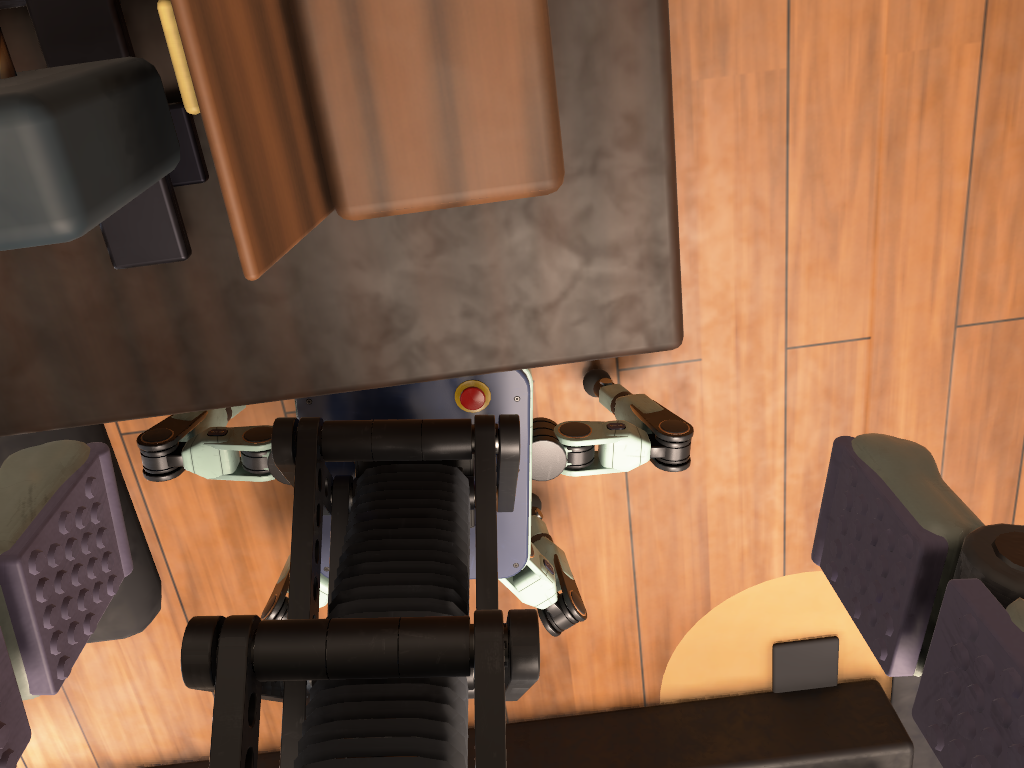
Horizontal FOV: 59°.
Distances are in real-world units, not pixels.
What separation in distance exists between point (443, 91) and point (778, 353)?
1109mm

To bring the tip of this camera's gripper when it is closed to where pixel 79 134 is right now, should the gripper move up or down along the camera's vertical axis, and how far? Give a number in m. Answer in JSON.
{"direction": "up", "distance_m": 0.119}

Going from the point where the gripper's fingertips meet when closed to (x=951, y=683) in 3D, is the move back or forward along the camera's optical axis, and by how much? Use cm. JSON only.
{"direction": "back", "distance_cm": 3.5}

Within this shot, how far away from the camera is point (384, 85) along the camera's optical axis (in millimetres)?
501

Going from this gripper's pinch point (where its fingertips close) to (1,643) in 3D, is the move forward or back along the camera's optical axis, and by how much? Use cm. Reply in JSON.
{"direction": "back", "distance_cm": 3.7}

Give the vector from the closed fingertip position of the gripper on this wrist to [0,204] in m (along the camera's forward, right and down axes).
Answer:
(0.214, -0.194, -0.088)

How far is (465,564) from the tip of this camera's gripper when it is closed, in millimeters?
891

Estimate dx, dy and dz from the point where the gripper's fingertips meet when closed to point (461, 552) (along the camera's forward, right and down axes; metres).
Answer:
(0.864, -0.051, 0.169)

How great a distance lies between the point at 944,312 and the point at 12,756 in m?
1.579

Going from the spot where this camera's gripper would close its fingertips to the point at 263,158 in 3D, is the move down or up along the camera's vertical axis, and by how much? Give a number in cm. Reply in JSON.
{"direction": "up", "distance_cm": 13.1}

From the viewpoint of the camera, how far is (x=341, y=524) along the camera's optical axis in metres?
1.139

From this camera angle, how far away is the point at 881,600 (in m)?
0.122

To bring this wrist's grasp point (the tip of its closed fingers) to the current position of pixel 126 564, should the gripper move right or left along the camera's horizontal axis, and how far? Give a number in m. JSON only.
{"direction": "left", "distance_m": 0.053}

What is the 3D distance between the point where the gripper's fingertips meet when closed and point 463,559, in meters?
0.885

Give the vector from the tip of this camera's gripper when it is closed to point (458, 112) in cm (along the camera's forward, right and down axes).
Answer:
(37.0, -2.5, -17.0)

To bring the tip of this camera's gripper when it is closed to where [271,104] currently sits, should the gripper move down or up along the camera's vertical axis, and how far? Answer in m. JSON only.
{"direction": "up", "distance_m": 0.162}

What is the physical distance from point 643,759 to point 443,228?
4.551 ft

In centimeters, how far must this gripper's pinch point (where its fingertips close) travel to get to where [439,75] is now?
40.8

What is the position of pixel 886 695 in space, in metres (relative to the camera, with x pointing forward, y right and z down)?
(1.772, 0.734, 0.610)

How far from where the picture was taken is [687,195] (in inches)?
54.22
